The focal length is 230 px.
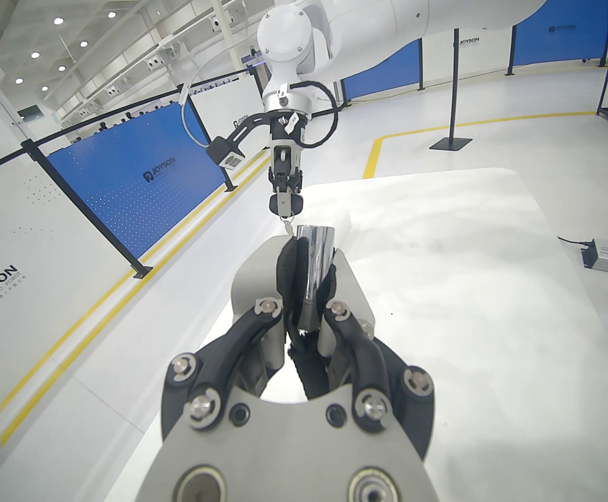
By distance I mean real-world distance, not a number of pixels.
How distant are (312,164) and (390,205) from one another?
2.399 m

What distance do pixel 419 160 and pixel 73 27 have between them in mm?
5560

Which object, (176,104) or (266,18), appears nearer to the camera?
(266,18)

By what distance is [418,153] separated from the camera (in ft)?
7.113

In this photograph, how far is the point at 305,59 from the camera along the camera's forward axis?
305 mm

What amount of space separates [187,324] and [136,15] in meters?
5.804

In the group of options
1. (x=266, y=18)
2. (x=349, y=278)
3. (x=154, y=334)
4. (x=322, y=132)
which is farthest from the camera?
(x=322, y=132)

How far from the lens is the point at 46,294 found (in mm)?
1485

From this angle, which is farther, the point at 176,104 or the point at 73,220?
the point at 176,104

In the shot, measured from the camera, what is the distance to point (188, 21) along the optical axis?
4216 mm

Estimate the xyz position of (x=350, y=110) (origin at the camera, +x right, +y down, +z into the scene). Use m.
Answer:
(1.166, -2.816, 4.329)

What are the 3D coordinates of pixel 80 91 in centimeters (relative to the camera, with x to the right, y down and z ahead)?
(-430.6, -334.4, 423.7)

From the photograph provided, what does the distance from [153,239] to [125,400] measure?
1431 millimetres

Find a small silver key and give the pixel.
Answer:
(288, 228)

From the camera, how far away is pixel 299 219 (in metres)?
0.647

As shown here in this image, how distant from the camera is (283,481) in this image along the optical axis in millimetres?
48

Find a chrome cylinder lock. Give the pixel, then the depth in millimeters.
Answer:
(315, 259), 112 millimeters

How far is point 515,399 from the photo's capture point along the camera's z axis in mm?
236

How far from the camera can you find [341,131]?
3.486 meters
